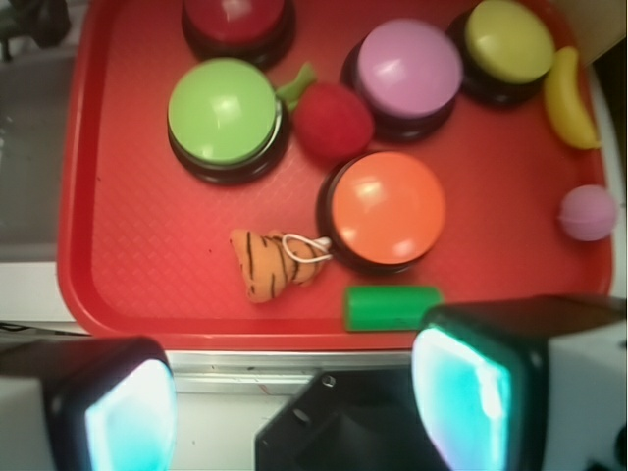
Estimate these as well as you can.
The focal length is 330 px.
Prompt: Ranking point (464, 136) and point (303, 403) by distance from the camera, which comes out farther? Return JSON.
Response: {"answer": "point (464, 136)"}

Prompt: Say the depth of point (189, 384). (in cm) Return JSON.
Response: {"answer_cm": 21.8}

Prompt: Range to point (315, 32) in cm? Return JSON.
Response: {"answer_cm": 24.9}

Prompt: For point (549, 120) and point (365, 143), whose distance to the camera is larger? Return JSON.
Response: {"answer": "point (549, 120)"}

